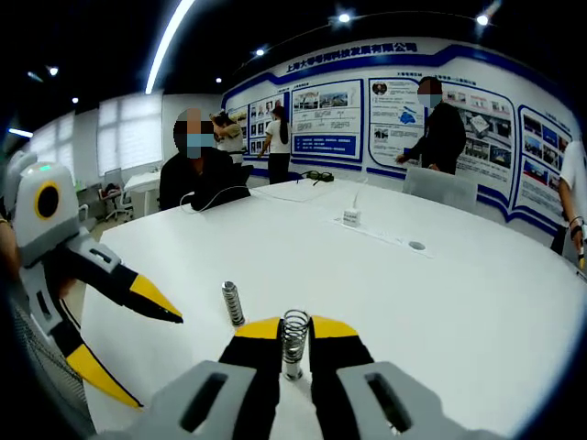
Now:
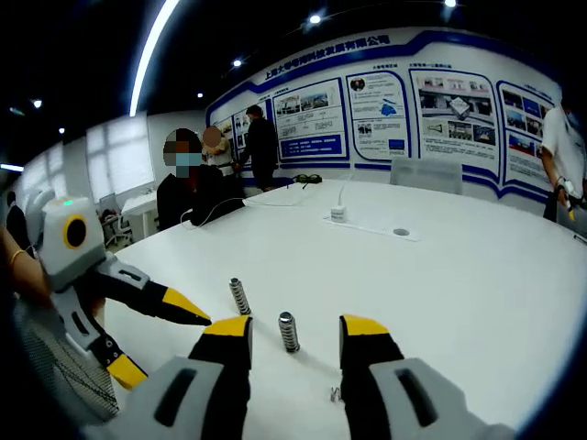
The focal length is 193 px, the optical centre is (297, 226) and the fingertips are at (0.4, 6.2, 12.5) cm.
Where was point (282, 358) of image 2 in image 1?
[284, 384]
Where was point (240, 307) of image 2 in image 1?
[233, 314]
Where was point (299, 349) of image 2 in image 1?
[301, 377]
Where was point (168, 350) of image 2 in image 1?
[147, 346]
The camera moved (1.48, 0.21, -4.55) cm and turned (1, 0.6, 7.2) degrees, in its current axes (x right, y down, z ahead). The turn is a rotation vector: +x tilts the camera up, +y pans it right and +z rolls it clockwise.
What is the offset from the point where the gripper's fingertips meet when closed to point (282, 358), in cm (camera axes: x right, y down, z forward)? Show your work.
In image 1: (284, 384)
Lens distortion: too large to triangulate
Depth by eye: about 17.1 cm
Right of the camera: about -1.6 cm
Down from the camera: about 14.1 cm
Offset = (right, down, depth) - fingertips = (-1.6, 14.1, 17.1) - (0.4, 6.2, 12.5) = (-2.0, 7.9, 4.6) cm
Would closing now pinch that exact spot? no
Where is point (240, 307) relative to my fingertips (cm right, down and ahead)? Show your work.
In image 1: (233, 314)
Lens distortion: too large to triangulate
Depth by eye: about 23.1 cm
Right of the camera: about -7.4 cm
Down from the camera: about 10.7 cm
Offset = (right, down, depth) - fingertips = (-7.4, 10.7, 23.1) - (0.4, 6.2, 12.5) = (-7.8, 4.5, 10.6) cm
Would closing now pinch that exact spot? no
